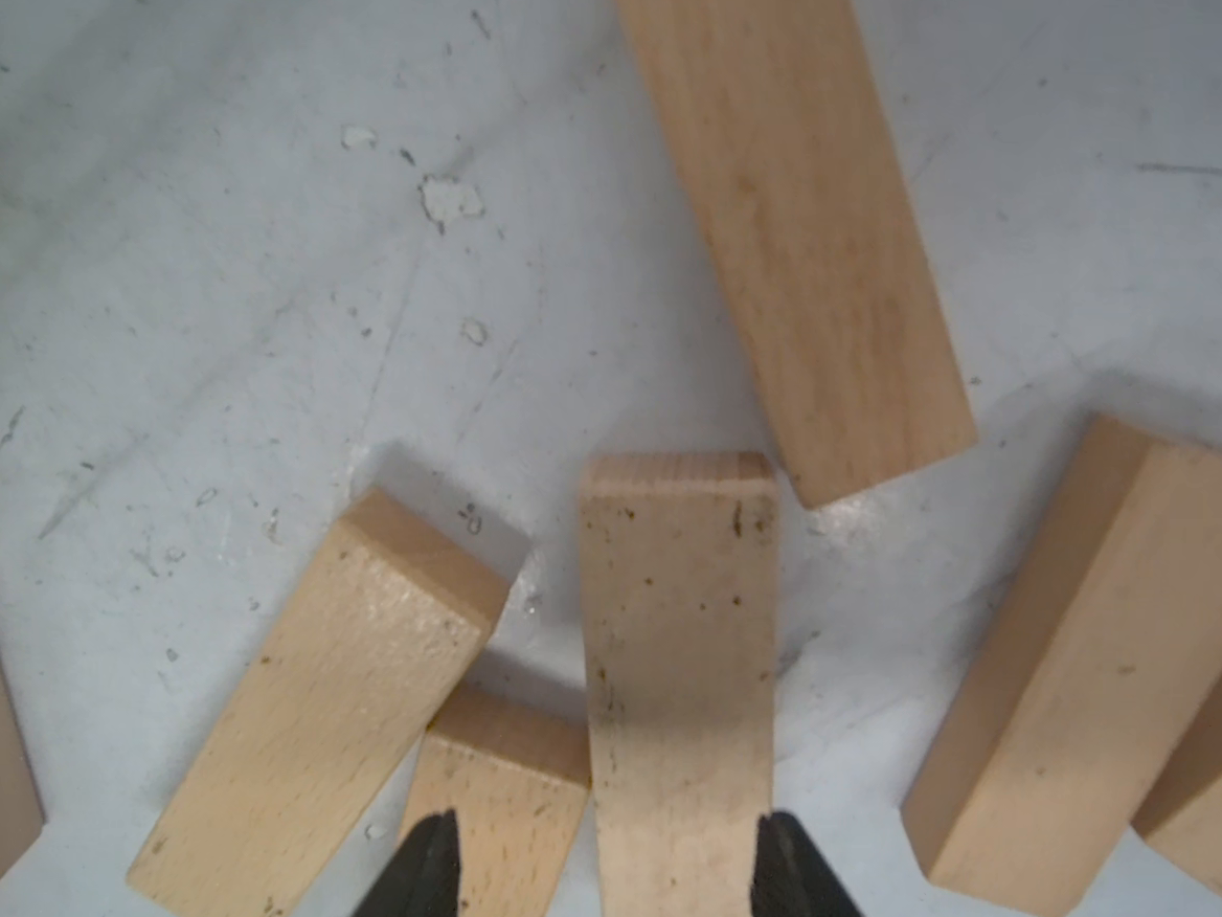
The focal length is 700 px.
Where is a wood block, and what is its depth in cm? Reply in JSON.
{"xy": [1174, 527], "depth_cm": 9.3}
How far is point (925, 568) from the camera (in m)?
0.114
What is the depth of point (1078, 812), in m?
0.107
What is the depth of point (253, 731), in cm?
11.7
